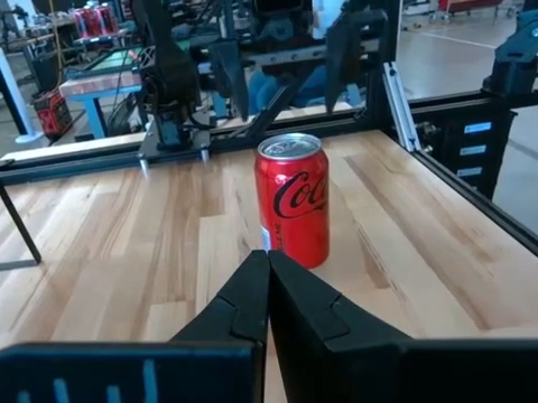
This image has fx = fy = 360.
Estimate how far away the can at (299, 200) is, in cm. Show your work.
Physical size: about 6.3 cm
Endpoints: (258, 200), (328, 200)
Size in pixels = 328 - 258 = 70 px
Depth = focal length * physical size / size in pixels = 360 * 6.3 / 70 = 32.4 cm
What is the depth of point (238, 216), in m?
0.460
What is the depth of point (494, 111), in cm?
63.8
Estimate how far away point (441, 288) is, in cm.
31.3
